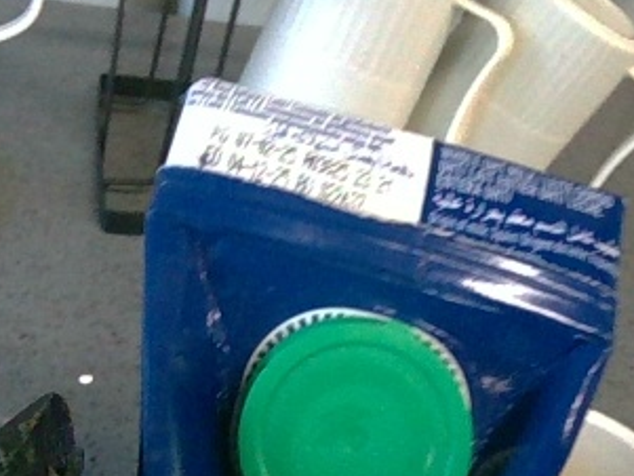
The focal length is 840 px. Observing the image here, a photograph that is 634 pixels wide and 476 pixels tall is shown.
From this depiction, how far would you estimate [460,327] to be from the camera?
114 mm

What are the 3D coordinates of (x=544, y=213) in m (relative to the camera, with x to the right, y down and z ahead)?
(0.035, -0.004, 0.129)

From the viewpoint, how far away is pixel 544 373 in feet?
0.38

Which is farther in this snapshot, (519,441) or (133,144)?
(133,144)

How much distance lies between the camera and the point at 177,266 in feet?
0.37

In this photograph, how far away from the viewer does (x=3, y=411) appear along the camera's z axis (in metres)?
0.31

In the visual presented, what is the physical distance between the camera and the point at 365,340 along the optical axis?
0.11m

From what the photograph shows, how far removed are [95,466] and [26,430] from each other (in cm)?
22.8

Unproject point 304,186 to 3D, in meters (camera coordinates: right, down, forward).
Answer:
(-0.002, -0.007, 0.120)

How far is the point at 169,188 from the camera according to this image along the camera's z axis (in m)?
0.12

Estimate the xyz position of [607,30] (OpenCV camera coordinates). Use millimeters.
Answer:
(127, -90, 361)

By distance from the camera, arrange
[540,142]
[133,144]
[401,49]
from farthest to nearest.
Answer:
[133,144], [540,142], [401,49]

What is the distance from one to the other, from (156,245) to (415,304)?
36 mm

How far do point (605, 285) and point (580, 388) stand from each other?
0.055 ft

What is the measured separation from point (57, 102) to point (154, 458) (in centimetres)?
41.0

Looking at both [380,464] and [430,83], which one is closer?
[380,464]

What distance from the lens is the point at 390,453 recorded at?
0.11m

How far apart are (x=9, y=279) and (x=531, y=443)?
0.983 feet

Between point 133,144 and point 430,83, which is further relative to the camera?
point 133,144

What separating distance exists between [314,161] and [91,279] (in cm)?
27.4

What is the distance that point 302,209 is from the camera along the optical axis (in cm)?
11.7

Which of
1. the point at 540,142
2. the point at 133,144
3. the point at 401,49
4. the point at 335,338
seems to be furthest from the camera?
the point at 133,144

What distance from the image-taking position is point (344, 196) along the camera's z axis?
0.12 metres
